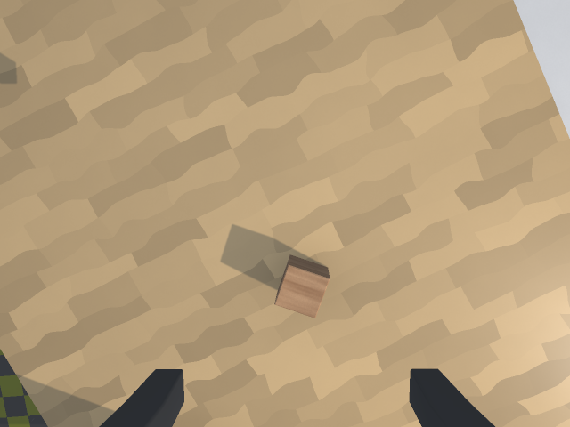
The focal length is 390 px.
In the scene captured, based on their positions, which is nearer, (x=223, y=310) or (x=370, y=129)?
(x=370, y=129)

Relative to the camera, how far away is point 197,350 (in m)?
0.252

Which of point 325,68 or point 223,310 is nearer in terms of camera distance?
point 325,68

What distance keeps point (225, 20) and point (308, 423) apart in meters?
0.253

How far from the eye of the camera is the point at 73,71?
23.3cm

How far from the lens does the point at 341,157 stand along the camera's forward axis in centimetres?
23.0

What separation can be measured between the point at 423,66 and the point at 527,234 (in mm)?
116

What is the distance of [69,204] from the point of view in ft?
0.800

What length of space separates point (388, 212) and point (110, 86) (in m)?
0.179

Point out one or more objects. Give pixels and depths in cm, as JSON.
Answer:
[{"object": "cube", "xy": [302, 286], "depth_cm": 21.7}]

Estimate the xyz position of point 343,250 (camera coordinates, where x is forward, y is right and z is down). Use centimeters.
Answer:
(23.7, 3.6, 2.2)

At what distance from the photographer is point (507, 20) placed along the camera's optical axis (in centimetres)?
21.4

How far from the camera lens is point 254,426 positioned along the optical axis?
25.7cm

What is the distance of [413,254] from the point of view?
235 millimetres

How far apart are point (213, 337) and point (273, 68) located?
168 millimetres

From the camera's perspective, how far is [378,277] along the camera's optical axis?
238mm

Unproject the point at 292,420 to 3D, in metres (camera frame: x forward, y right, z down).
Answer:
(0.254, 0.005, 0.134)
